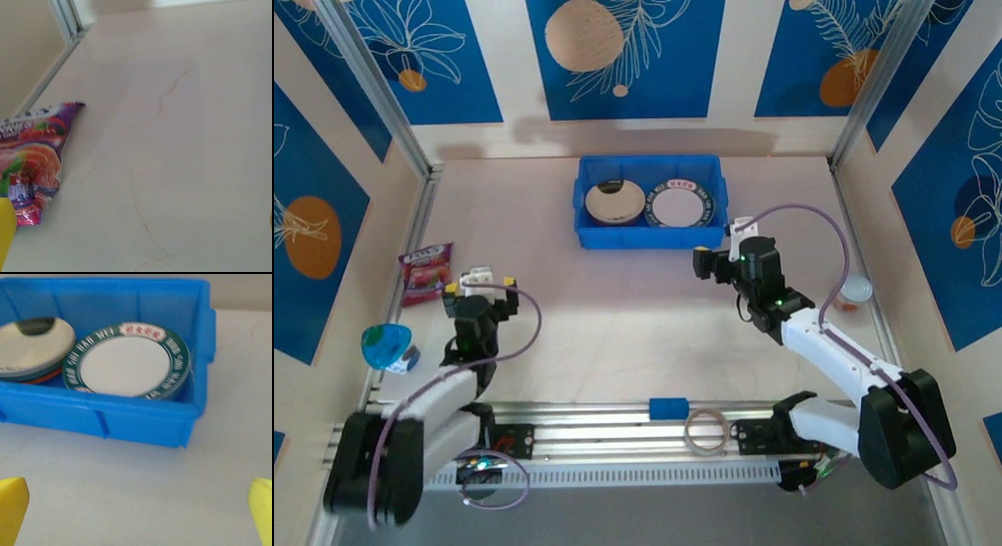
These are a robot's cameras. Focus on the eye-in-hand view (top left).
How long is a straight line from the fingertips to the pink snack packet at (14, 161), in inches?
6.7 inches.
